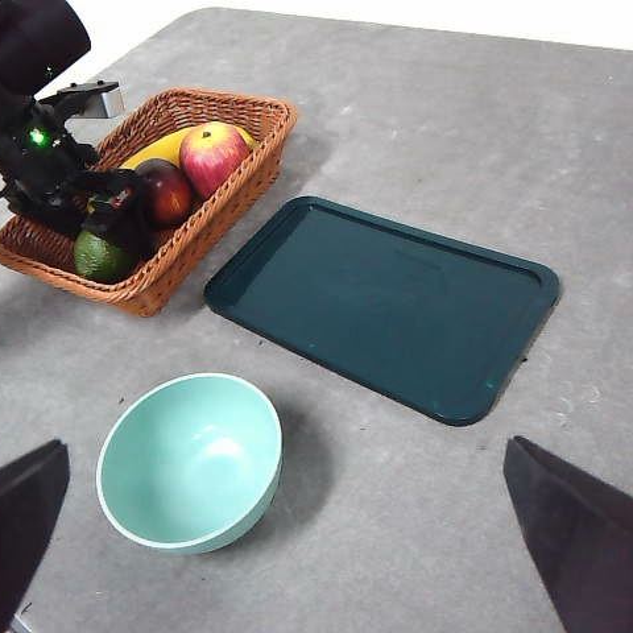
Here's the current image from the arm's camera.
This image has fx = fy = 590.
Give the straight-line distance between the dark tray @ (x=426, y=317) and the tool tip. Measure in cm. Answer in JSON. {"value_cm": 37}
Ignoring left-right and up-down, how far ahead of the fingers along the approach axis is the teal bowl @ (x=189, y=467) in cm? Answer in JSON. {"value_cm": 25}
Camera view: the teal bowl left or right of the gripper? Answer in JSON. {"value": "left"}
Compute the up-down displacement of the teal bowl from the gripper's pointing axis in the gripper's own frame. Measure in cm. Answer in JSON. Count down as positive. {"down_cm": 18}
